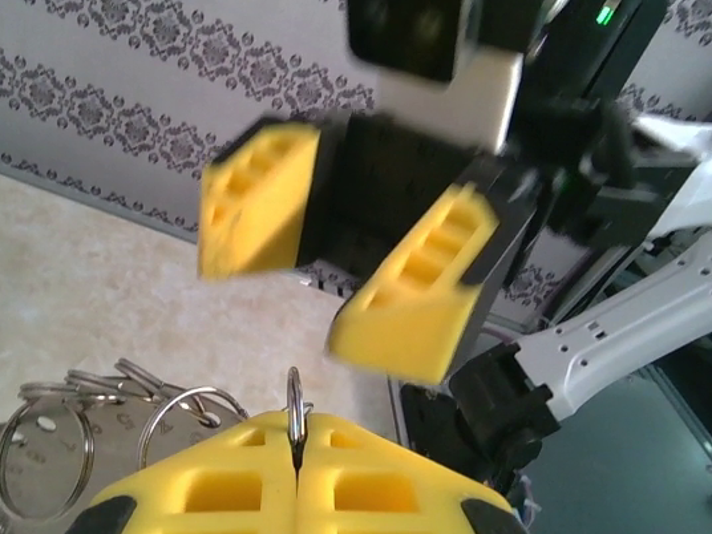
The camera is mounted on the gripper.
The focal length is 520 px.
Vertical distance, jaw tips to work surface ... 0.31 m.
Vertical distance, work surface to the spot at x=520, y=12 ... 0.38 m.
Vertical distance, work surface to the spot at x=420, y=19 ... 0.37 m.
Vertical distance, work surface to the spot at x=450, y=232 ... 0.33 m.
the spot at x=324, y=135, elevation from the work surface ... 0.32 m.
